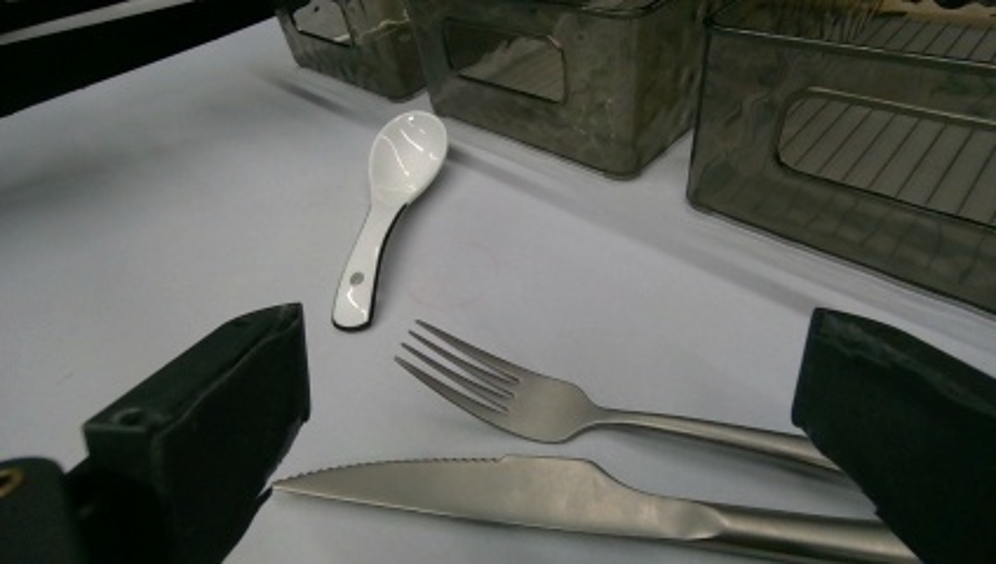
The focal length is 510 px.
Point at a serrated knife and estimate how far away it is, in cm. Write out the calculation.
Pixel: (541, 492)
Edge pixels: (595, 531), (603, 470)
Apparent size = √((603 - 595)² + (531 - 470)²) = 62 px
True size ≈ 1.6 cm
Distance from the camera = focal length × true size / apparent size = 510 × 1.6 / 62 = 13.2 cm
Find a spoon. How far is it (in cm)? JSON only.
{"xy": [409, 144], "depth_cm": 26.7}
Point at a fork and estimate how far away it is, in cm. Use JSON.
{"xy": [527, 403], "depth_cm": 16.5}
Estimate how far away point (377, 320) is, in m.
0.20
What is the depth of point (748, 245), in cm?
19.7
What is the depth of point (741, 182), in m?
0.20
